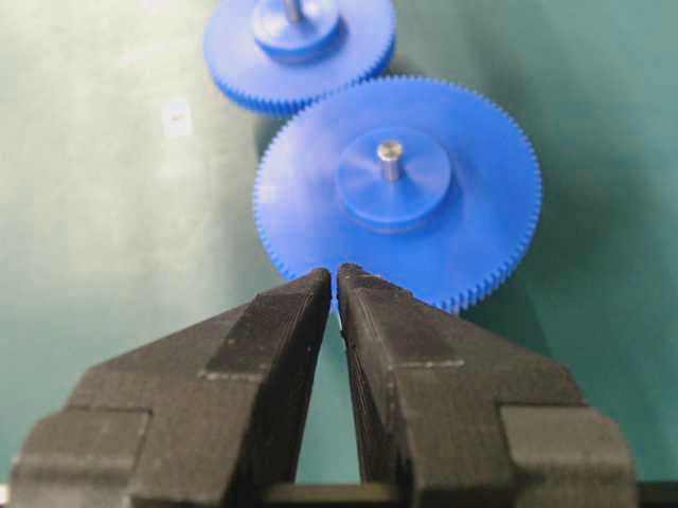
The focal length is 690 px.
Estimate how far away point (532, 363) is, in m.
0.085
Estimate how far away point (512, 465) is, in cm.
6.9
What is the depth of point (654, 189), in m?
0.399
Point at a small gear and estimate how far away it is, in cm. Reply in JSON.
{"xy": [279, 55], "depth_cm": 41.1}
